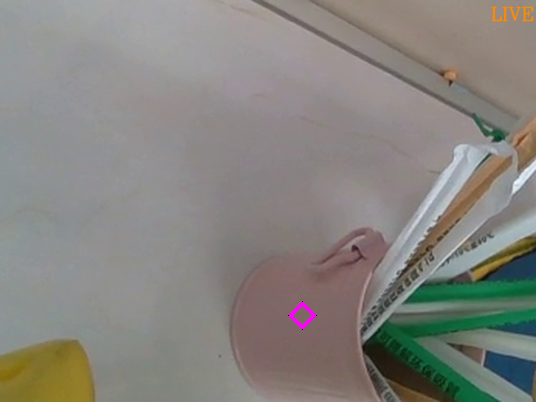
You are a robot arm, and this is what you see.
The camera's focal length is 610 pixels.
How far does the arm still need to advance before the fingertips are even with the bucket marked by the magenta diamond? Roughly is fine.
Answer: I'd say 18 cm.
